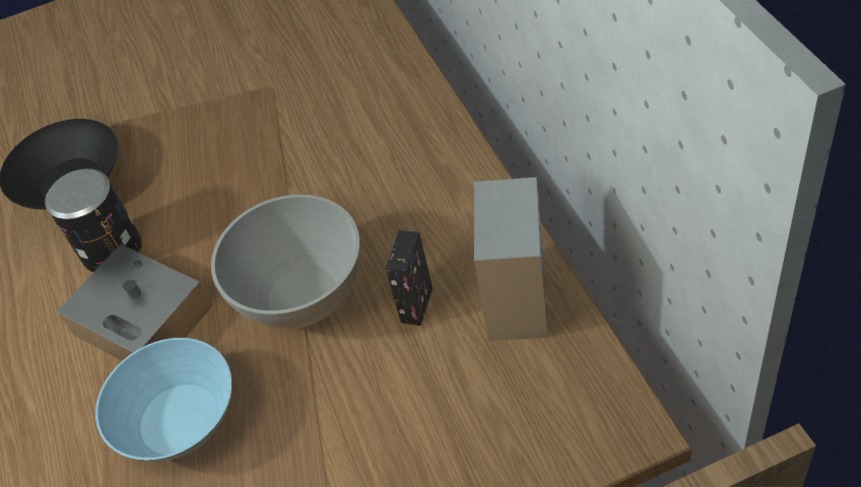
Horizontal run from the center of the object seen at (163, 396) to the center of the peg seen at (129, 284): 0.15 meters
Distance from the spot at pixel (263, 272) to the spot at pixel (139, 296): 0.14 meters
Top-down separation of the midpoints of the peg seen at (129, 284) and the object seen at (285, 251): 0.18 meters
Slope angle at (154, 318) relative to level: 0°
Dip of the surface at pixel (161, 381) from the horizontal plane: 54°
